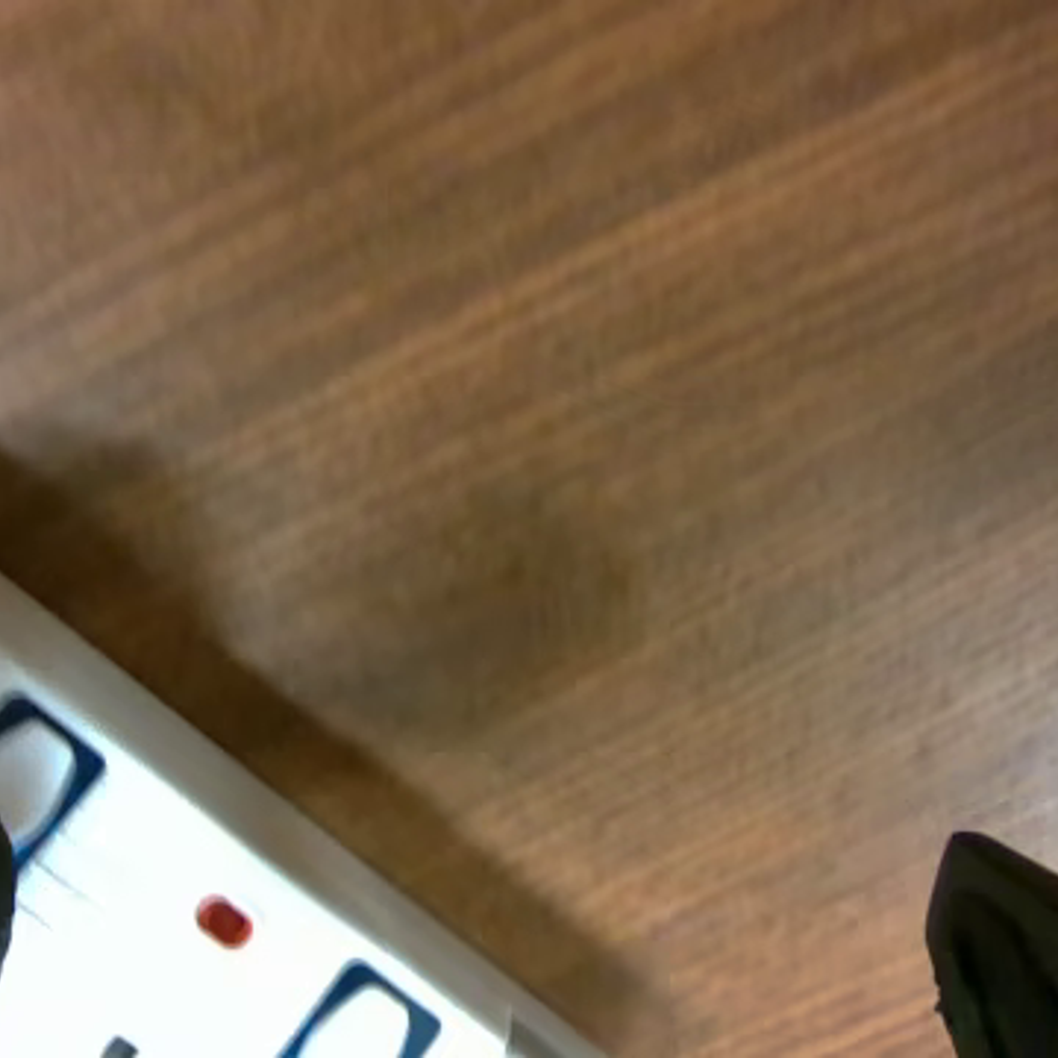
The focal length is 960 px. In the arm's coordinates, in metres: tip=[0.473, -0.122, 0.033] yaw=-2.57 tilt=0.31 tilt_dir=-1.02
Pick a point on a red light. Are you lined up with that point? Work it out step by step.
Red light: at (224, 921)
Where the gripper would land: (470, 737)
Offset right in the image ~ -0.030 m
Offset up in the image ~ -0.017 m
Image right, in the arm's axes = (cos(yaw), sin(yaw)) = (cos(-2.57), sin(-2.57)) = (-0.841, -0.541)
Image up, in the arm's axes = (-sin(yaw), cos(yaw)) = (0.541, -0.841)
Move = offset right * image right + offset up * image up = -0.030 * (-0.841, -0.541) + (-0.017) * (0.541, -0.841) = (0.016, 0.031) m
Goal = tip + move = (0.473, -0.122) + (0.016, 0.031) = (0.489, -0.091) m
Length of the move = sqrt(0.016**2 + 0.031**2) = 0.035 m
Lined up (within 0.02 m)? 0.035 >= 0.02, so no
